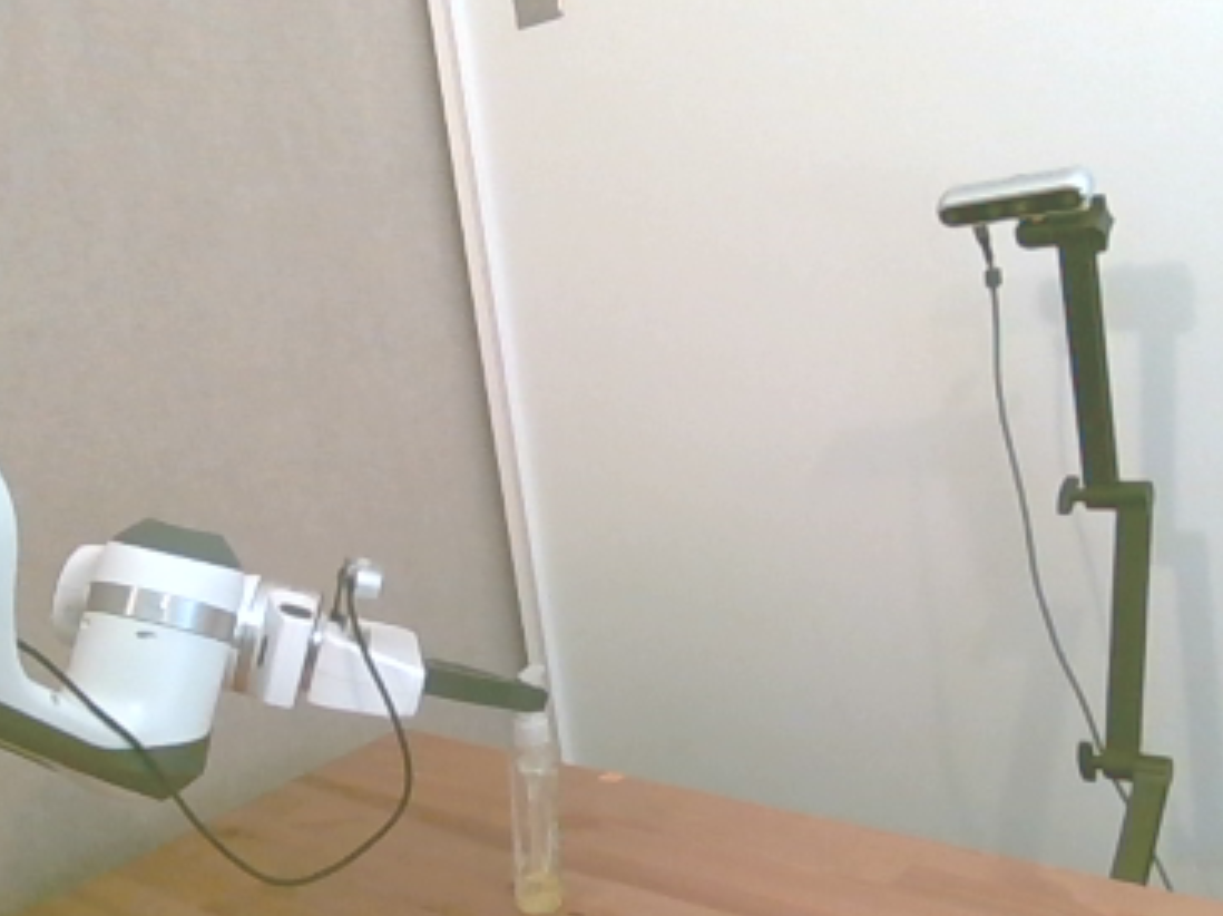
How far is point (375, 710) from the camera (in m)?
0.888
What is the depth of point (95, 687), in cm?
81.6
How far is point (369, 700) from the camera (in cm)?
88.6
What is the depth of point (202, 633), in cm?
83.7
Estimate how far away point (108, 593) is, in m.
0.829
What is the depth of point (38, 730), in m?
0.739
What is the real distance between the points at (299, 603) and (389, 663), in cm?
9.4
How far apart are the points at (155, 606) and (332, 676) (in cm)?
12.5
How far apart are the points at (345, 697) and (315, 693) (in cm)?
2.1
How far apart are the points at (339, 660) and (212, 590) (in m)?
0.097
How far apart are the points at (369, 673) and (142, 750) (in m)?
0.153
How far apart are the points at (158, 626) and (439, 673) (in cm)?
21.9
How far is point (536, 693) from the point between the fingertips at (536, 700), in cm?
1.1
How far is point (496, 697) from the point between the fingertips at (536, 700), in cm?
3.6
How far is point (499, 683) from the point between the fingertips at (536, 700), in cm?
3.7
